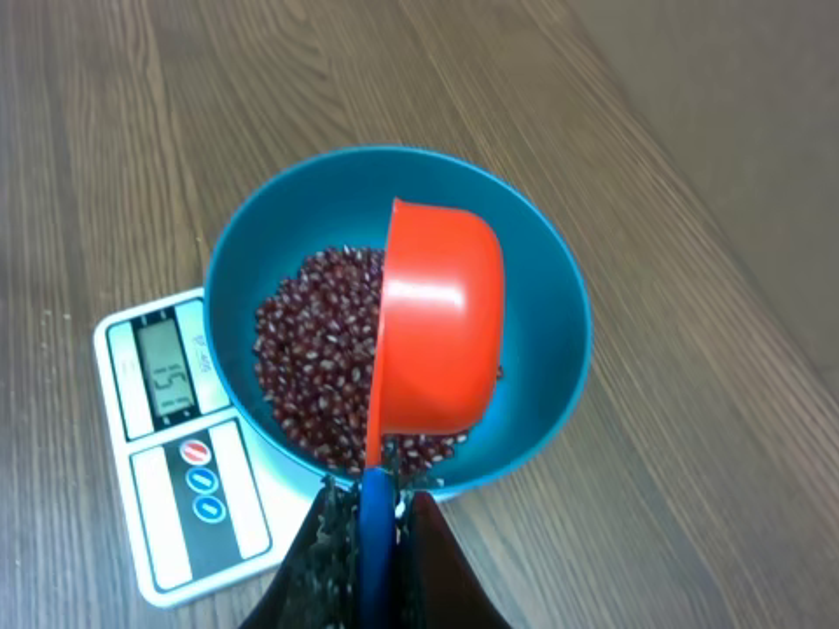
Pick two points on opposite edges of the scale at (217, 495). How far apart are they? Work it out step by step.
True size ~ 15.2 cm
Opposite edges: (160, 301), (242, 579)
Apparent size = sqrt((242 - 160)**2 + (579 - 301)**2) = 290 px
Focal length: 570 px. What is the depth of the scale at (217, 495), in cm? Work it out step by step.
Distance = focal length * true size / apparent size = 570 * 15.2 / 290 = 29.9 cm
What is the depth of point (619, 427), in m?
0.345
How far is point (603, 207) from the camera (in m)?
0.426
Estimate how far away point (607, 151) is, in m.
0.455
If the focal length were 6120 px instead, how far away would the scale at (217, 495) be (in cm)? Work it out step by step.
Distance = focal length * true size / apparent size = 6120 * 15.2 / 290 = 320.8 cm
